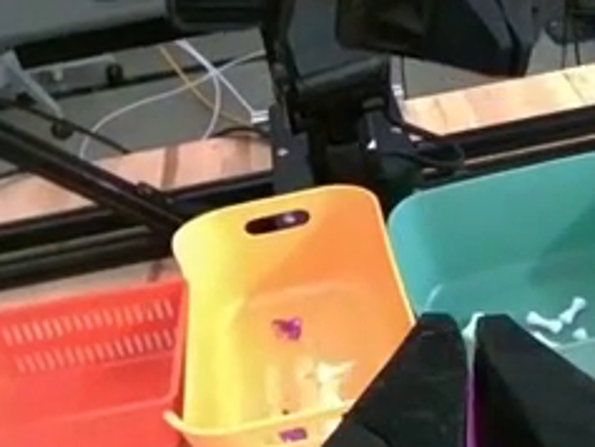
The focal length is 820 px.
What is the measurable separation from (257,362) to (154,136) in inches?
82.15

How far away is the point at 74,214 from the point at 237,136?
18.3 centimetres

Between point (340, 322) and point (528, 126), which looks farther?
point (528, 126)

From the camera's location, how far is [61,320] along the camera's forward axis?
1.904 ft

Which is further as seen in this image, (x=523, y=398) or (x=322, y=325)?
(x=322, y=325)

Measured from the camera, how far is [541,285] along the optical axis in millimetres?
565

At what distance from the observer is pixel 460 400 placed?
7.7 centimetres

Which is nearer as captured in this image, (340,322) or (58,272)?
(340,322)

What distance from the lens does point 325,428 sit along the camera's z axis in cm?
43.3

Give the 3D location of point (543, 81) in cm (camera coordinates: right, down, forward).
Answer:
(25.0, -14.4, 80.2)

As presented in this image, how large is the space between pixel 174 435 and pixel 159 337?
91 mm

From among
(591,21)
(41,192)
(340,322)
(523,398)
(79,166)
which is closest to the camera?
(523,398)

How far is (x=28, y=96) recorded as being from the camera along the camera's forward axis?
2882mm

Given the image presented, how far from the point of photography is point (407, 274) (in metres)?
0.558

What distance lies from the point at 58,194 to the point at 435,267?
39.4 centimetres

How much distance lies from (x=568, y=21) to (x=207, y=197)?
1.543 ft

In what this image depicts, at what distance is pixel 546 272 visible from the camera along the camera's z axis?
1.880 feet

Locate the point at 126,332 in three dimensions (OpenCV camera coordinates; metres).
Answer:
(-0.116, 0.075, 0.583)

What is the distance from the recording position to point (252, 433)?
16.85 inches

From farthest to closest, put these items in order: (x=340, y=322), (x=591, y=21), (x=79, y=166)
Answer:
(x=79, y=166), (x=340, y=322), (x=591, y=21)

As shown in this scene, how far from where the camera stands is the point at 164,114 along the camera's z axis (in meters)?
2.698

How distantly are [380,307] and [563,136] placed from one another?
0.861 ft

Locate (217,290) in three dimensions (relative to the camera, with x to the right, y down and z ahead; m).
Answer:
(-0.055, 0.047, 0.591)
